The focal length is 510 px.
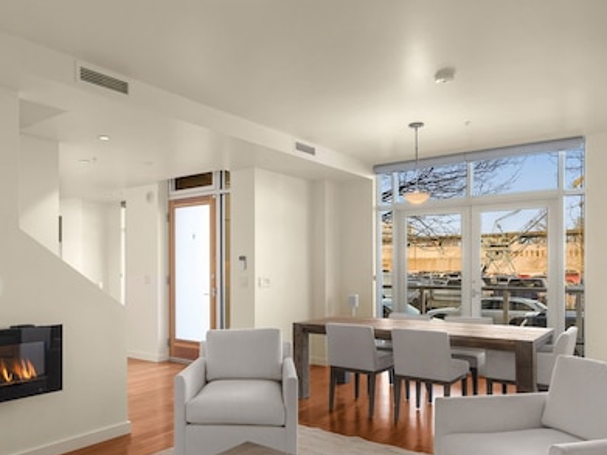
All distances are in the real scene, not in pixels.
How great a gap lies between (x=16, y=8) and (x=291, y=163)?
3.60 meters

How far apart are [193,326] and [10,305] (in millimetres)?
3779

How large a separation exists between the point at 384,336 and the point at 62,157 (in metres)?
3.72

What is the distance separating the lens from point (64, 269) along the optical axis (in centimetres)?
357

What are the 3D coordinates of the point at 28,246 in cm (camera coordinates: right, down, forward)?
(-189, 12, 333)

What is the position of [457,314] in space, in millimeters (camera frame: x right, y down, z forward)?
(1941, 1138, 6874)

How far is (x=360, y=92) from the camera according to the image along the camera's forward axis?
14.4 feet

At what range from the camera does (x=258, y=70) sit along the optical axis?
382 centimetres

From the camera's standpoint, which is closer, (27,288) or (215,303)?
(27,288)

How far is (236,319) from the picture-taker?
244 inches

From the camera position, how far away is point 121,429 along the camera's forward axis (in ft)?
12.6

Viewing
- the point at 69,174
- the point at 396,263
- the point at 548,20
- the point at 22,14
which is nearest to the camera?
the point at 22,14

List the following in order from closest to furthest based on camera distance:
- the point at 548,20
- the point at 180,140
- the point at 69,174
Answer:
the point at 548,20
the point at 180,140
the point at 69,174

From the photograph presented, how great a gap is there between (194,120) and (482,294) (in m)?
4.30

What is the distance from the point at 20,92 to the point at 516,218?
5564mm

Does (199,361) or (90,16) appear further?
(199,361)

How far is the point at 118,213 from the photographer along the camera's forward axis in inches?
319

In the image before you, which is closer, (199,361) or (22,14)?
(22,14)

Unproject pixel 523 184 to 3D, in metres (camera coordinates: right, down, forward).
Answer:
(2.57, -0.49, 6.56)

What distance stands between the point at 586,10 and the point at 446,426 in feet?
7.99

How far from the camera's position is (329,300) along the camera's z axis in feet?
23.3

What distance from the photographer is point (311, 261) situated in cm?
715

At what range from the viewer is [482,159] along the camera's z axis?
6525 mm
